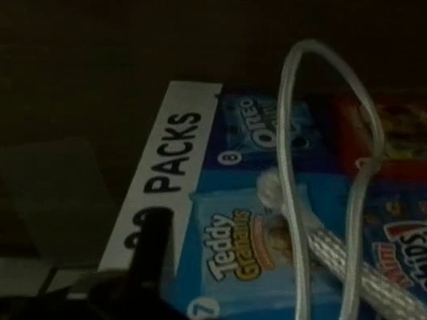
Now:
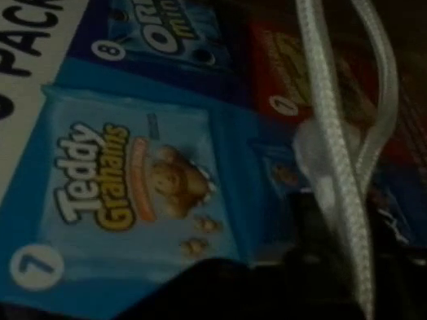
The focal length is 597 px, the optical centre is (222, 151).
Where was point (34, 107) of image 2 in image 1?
[186, 210]
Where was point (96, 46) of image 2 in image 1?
[221, 156]
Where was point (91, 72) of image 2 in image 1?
[219, 176]
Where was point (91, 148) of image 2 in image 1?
[226, 229]
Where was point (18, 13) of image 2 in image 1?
[166, 148]
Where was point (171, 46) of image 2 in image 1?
[274, 141]
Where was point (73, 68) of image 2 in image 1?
[207, 177]
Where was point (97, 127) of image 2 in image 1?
[228, 214]
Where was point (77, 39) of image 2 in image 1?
[207, 156]
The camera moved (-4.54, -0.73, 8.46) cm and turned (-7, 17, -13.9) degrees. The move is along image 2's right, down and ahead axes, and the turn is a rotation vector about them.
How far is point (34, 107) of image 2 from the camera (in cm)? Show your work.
In image 1: (186, 210)
Lens distortion: small
Corrected for the turn = (186, 210) rotated by (7, -17, 13.9) degrees = (-4, 105)
Shift in x = -4 - 34 = -38 px
Pixels from centre = -4 - 222 = -226 px
Depth = (focal length * move right - pixels from centre * move ahead) / shift = (597 * (-4.54) - (-226) * 8.46) / (-38) = (-2710.38 - (-1911.96)) / (-38) = -798.42 / (-38) = 21.0 cm
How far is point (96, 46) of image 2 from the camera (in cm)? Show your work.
In image 1: (221, 156)
Lens distortion: small
Corrected for the turn = (221, 156) rotated by (7, -17, 13.9) degrees = (47, 59)
Shift in x = 47 - 96 = -49 px
Pixels from centre = 47 - 222 = -175 px
Depth = (focal length * move right - pixels from centre * move ahead) / shift = (597 * (-4.54) - (-175) * 8.46) / (-49) = (-2710.38 - (-1480.5)) / (-49) = -1229.88 / (-49) = 25.1 cm
